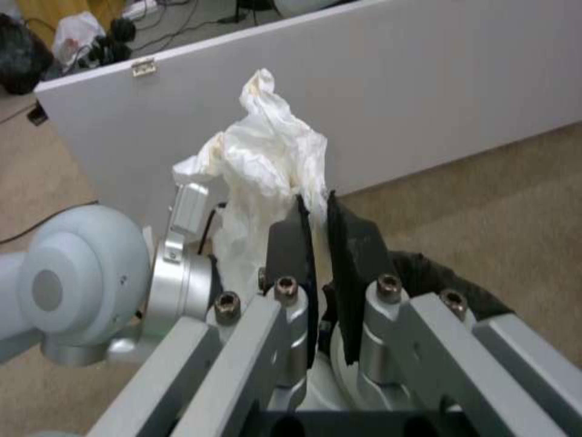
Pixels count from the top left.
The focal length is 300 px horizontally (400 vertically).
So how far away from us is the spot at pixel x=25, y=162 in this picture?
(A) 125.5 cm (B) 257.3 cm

A

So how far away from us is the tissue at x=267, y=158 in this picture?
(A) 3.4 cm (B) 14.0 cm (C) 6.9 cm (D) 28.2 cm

B

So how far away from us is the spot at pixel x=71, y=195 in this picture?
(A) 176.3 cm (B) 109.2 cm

B

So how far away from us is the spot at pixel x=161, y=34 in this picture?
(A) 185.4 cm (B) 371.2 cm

A

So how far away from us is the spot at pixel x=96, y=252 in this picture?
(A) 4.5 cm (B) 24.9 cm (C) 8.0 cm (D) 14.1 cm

B

